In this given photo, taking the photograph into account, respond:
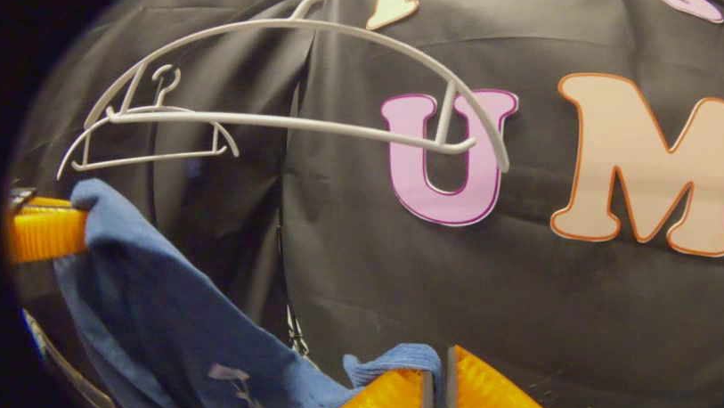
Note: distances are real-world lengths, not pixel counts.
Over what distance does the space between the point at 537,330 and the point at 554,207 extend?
0.872 feet

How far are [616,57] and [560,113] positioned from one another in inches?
6.38

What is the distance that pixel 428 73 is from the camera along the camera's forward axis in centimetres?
51.0

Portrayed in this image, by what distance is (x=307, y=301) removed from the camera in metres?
0.801

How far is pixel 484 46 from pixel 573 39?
164mm

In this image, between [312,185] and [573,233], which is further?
[312,185]

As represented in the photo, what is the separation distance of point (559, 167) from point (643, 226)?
0.563ft

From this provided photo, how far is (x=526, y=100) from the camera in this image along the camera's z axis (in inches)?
14.79

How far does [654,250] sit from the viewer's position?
249 millimetres

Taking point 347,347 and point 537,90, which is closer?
point 537,90

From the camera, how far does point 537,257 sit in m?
0.395

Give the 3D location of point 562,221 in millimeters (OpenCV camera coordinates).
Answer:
(299, 24, 351)

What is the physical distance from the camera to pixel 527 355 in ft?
1.330

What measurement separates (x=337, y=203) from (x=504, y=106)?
1.482 feet

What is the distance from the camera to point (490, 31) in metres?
0.403

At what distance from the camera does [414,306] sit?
572 millimetres

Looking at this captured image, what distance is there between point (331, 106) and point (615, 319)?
0.827m

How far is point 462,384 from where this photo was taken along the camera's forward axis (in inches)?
3.32

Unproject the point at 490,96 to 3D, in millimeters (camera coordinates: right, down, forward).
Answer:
(201, -213, 414)

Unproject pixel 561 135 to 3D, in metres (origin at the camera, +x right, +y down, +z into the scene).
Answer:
(0.291, -0.130, 0.344)

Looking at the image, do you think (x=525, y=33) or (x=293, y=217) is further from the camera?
(x=293, y=217)
